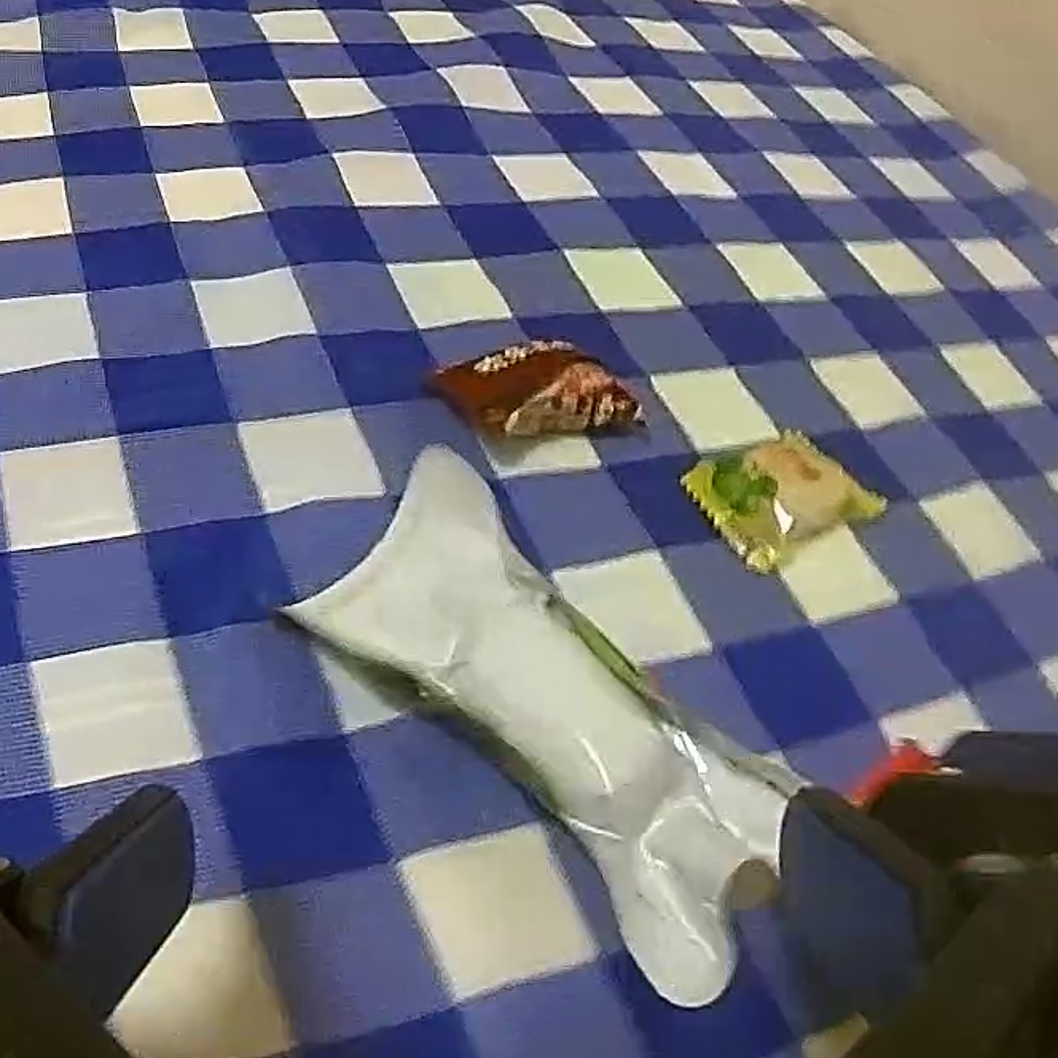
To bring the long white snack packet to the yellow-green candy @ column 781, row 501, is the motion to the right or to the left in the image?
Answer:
right
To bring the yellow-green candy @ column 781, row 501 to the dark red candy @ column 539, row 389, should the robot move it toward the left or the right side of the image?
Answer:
left
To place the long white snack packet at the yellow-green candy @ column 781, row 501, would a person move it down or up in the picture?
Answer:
up
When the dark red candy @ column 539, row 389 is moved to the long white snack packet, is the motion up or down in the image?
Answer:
down
